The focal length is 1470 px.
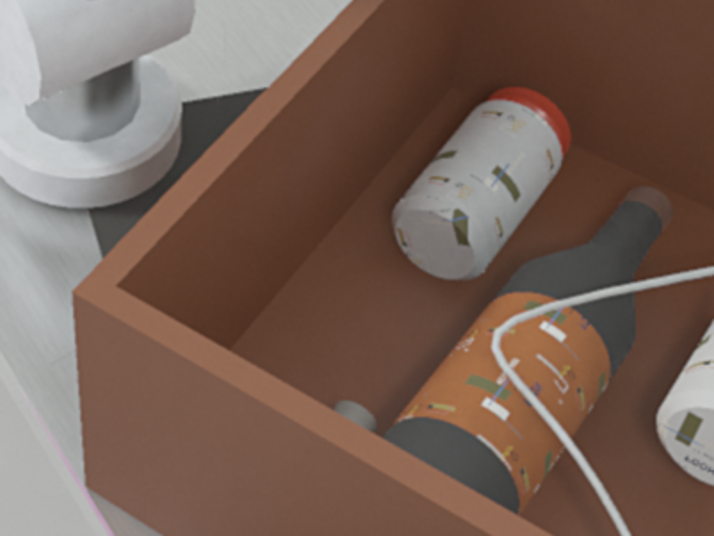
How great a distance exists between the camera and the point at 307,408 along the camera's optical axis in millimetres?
623

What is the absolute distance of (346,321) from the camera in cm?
86.5

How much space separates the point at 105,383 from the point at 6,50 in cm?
24.4

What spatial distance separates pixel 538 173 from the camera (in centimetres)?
89.2

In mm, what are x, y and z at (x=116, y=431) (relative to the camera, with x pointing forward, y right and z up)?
(715, -118, -81)

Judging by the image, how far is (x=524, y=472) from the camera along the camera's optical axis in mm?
723

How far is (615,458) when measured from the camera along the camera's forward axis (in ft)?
2.710

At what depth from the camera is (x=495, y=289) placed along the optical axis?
2.929ft

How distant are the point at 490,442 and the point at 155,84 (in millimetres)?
350

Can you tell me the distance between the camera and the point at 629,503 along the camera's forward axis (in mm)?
809

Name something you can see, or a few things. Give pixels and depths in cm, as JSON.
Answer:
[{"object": "jar", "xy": [481, 184], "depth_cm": 86.0}]

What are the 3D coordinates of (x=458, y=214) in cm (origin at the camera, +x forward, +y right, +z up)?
(84.6, 5.7, 3.0)

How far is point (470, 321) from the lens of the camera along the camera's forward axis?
875mm
